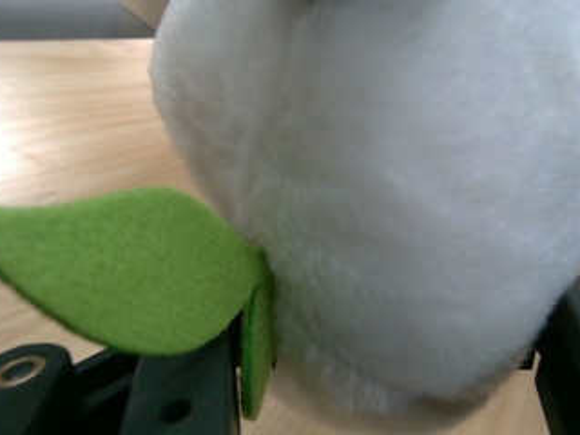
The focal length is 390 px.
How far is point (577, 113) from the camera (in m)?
0.055
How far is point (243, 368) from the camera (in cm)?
6.4
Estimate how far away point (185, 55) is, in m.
0.072
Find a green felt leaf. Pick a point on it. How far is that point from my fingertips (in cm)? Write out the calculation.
Where the fingertips would meet: pixel (363, 224), depth ≈ 11.2 cm
Green felt leaf: pixel (125, 260), depth ≈ 4.5 cm
Forward = object depth - fingertip depth = 4.5 - 11.2 = -6.7 cm
Right of the fingertips ≈ -3.3 cm
Down from the fingertips ≈ 0.3 cm
Straight-line distance = √(forward² + right² + down²) = √((-6.7)² + (-3.3)² + 0.3²) = 7.5 cm
